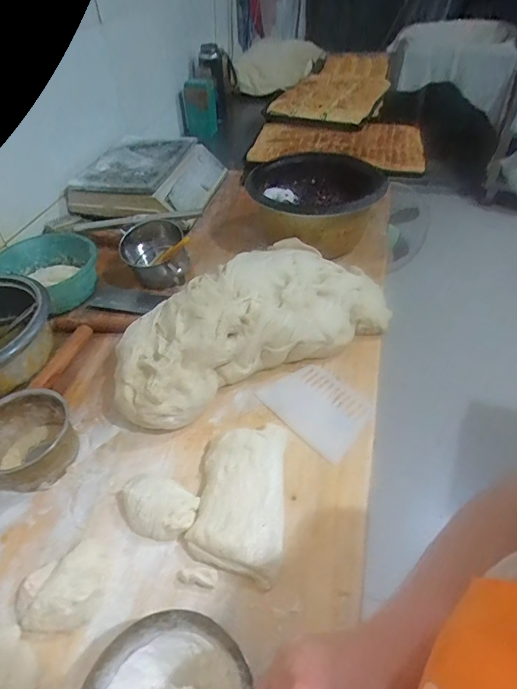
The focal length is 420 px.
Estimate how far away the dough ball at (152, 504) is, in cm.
54.4
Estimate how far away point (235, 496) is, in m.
0.546
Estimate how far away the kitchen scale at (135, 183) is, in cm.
105.0
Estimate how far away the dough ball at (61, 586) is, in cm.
48.6
